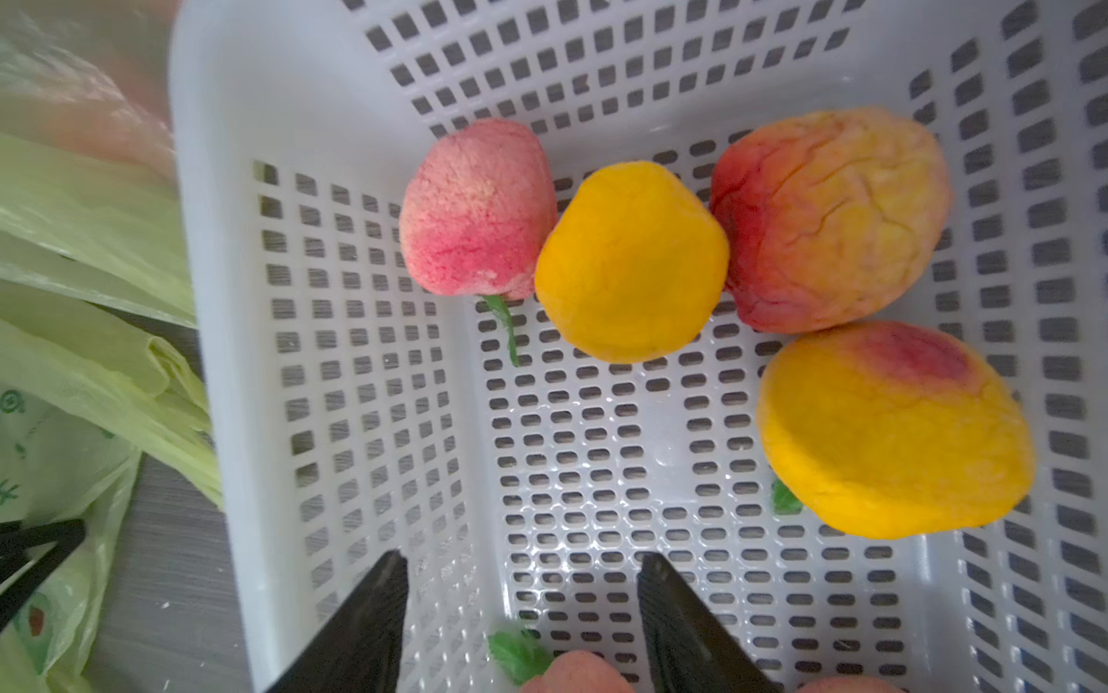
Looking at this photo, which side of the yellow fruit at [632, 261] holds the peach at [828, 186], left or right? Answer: Right
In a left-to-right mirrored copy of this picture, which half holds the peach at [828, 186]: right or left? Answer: Left
